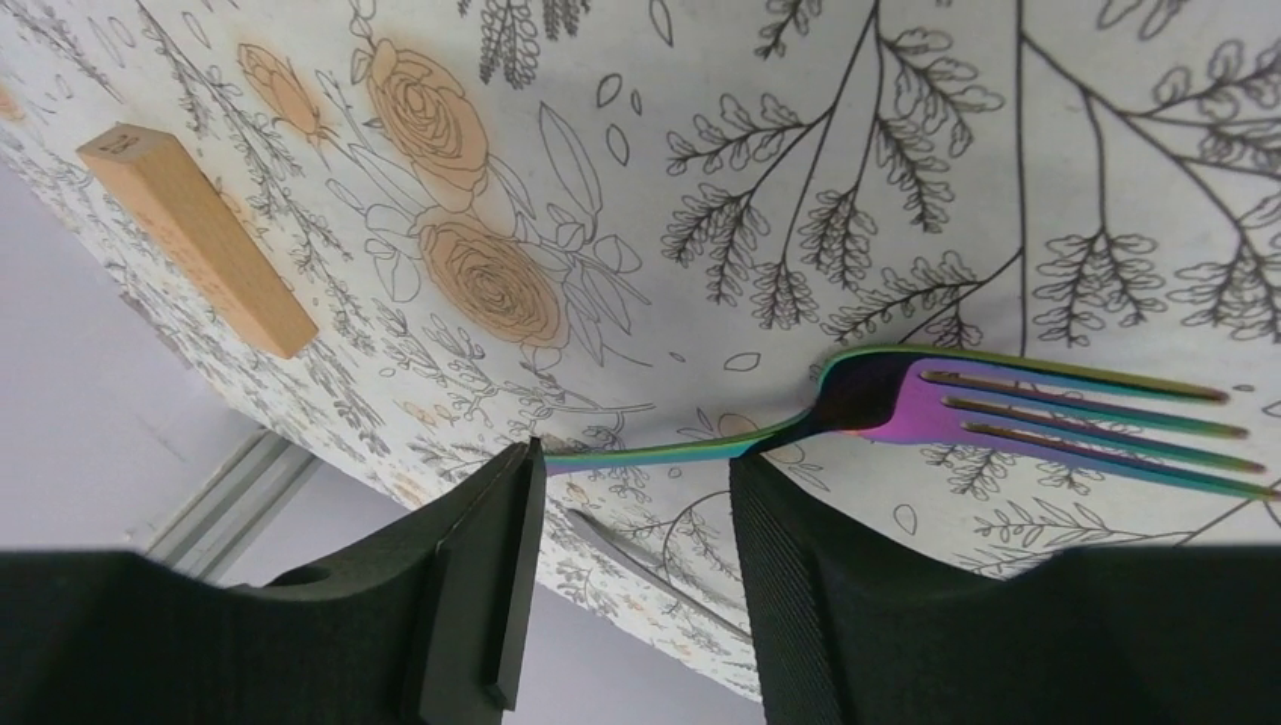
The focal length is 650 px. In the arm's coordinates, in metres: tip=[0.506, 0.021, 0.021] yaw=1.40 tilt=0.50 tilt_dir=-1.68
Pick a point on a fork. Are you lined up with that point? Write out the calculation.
Fork: pixel (905, 393)
Going straight down, the gripper lands at: (655, 417)
Error right in the picture ≈ 0.046 m
Error up in the picture ≈ 0.043 m
Picture right, in the arm's axes = (cos(yaw), sin(yaw)) = (cos(1.40), sin(1.40)) = (0.170, 0.985)
Picture up, in the arm's axes = (-sin(yaw), cos(yaw)) = (-0.985, 0.170)
Move = error right * picture right + error up * picture up = 0.046 * (0.170, 0.985) + 0.043 * (-0.985, 0.170) = (-0.035, 0.053) m
Goal = tip + move = (0.506, 0.021) + (-0.035, 0.053) = (0.471, 0.074) m
Distance to move = sqrt((-0.035)^2 + 0.053^2) = 0.064 m
Lined up (within 0.02 m)? 0.064 >= 0.02, so no
